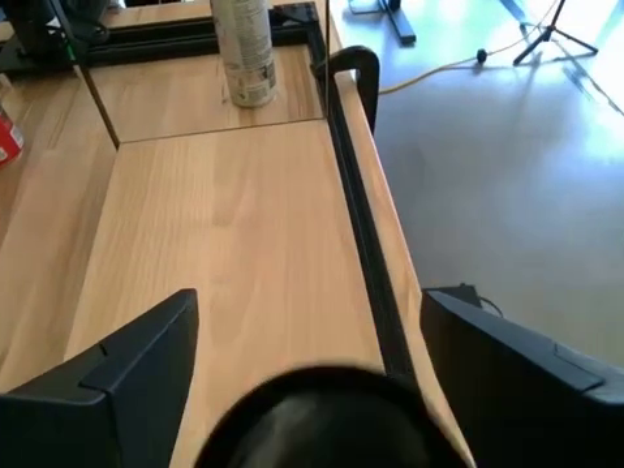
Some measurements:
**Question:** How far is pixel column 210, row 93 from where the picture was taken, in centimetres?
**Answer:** It's about 51.6 centimetres away.

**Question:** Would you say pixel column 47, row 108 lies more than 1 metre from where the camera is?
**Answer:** no

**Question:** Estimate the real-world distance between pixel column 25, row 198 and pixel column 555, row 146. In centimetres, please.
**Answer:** I get 184.8 centimetres.

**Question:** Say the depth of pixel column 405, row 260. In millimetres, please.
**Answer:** The camera is 323 millimetres from pixel column 405, row 260.

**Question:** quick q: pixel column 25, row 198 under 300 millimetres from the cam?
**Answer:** no

